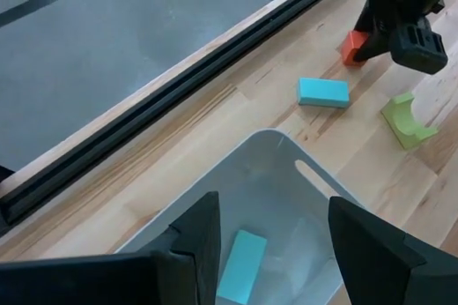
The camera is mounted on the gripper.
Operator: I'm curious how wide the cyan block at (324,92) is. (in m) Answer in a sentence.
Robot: I'd estimate 0.033 m.
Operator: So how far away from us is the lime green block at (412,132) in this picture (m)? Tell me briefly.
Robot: Depth: 0.336 m.
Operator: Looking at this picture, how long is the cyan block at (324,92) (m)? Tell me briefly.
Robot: Probably 0.062 m.
